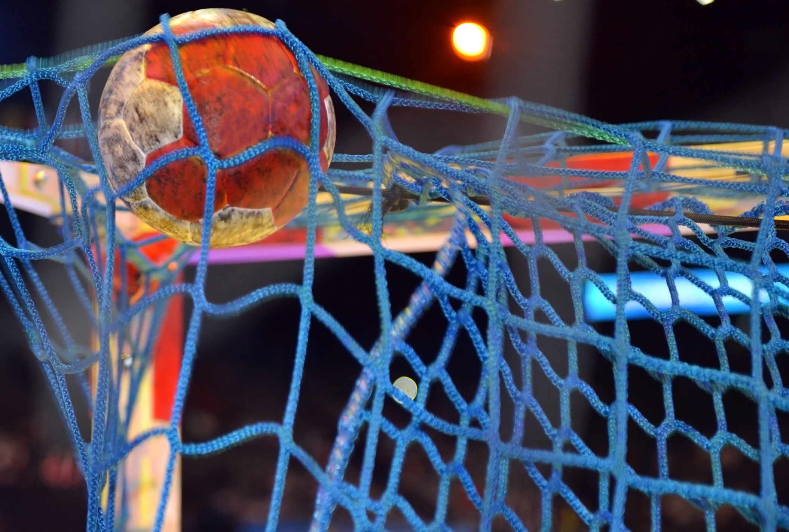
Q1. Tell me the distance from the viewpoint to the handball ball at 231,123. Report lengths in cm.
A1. Somewhere near 70.7 centimeters.

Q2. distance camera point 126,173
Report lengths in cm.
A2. The camera is 72.3 centimeters from point 126,173.

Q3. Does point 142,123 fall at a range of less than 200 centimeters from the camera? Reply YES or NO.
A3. YES

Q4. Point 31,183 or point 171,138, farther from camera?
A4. Probably point 31,183.

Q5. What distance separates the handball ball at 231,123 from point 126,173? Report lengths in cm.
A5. My estimate is 9.6 centimeters.

